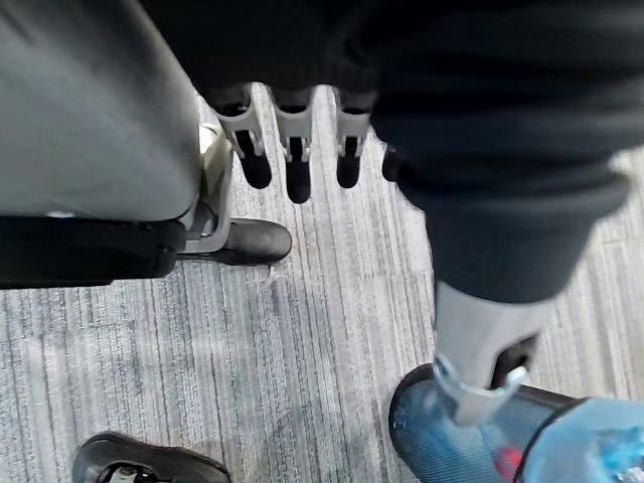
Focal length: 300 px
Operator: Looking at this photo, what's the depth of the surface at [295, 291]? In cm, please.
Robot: 45 cm
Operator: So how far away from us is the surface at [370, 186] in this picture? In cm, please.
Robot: 51 cm
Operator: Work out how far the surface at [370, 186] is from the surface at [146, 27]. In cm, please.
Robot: 46 cm
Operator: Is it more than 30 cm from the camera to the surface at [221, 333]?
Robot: Yes
